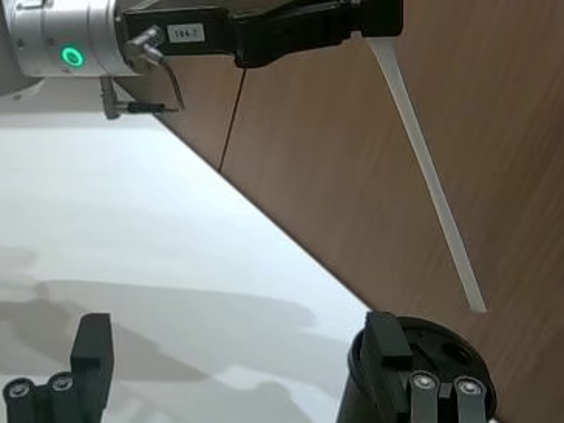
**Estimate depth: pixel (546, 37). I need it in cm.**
46.5 cm.

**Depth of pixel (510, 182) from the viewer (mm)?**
497 mm.

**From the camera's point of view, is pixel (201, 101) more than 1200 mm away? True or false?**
False.

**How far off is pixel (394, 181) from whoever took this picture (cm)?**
58.7 cm.

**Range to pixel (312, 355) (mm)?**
527 mm.

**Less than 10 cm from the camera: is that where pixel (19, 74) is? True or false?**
False.

